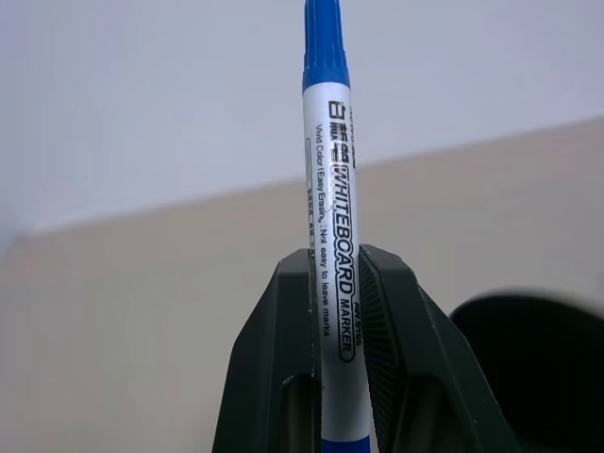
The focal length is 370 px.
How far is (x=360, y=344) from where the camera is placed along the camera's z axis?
0.088 meters

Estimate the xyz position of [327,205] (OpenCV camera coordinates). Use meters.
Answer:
(0.006, -0.006, 0.091)

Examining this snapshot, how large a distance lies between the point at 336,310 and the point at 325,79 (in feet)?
0.188

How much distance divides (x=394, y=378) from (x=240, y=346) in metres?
0.027

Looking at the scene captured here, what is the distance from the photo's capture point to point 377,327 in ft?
0.231

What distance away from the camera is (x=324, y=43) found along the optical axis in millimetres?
95

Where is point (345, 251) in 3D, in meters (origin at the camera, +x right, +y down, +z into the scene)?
(0.010, 0.005, 0.090)

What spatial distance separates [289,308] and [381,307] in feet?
0.056

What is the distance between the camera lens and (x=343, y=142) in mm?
93

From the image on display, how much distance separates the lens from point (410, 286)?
73mm

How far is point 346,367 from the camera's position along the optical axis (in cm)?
8.7

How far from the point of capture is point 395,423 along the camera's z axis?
63mm

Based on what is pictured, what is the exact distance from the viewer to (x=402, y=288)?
0.072 meters

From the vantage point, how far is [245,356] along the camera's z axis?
0.207 ft

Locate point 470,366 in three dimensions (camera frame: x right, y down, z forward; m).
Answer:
(0.028, 0.023, 0.061)

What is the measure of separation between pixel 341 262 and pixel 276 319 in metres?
0.029
